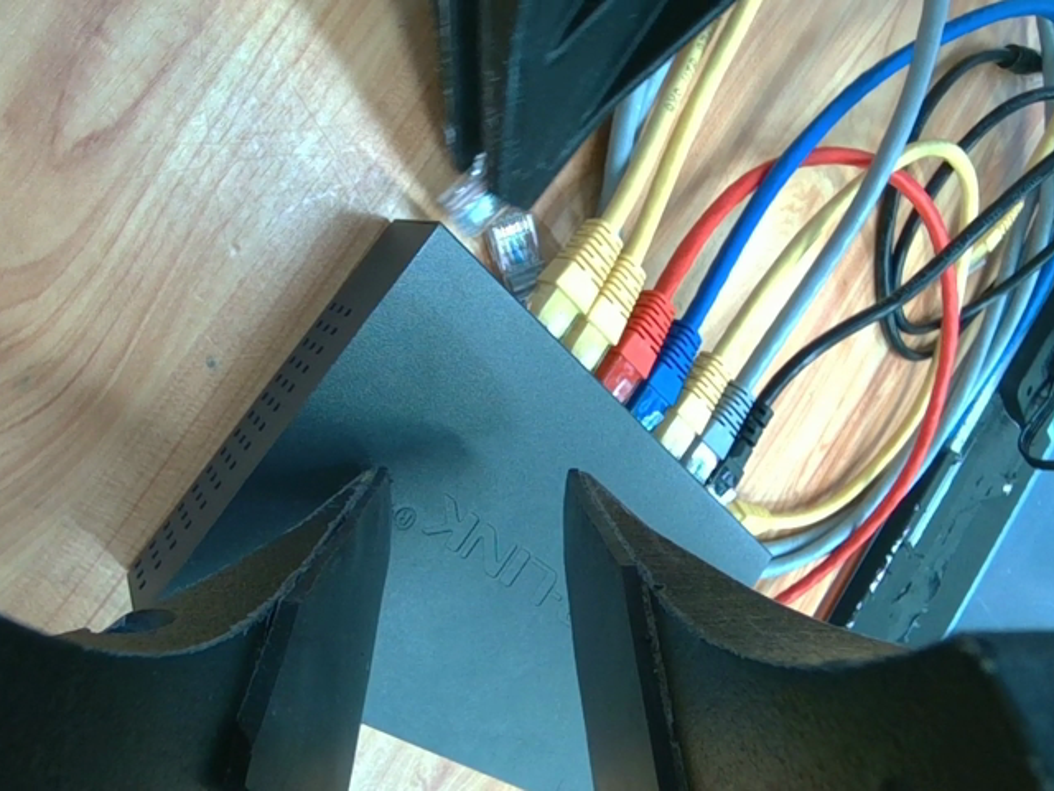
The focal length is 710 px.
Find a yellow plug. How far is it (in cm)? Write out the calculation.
Position in the image: (575, 272)
Edges: (556, 258), (597, 293)
Size in pixels = √((597 - 556)² + (293 - 258)²) = 54 px
Real size ≈ 1.3 cm
Depth = focal length × real size / size in pixels = 710 × 1.3 / 54 = 17.1 cm
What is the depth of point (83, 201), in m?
0.133
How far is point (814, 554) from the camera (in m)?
0.289
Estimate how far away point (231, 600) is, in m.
0.080
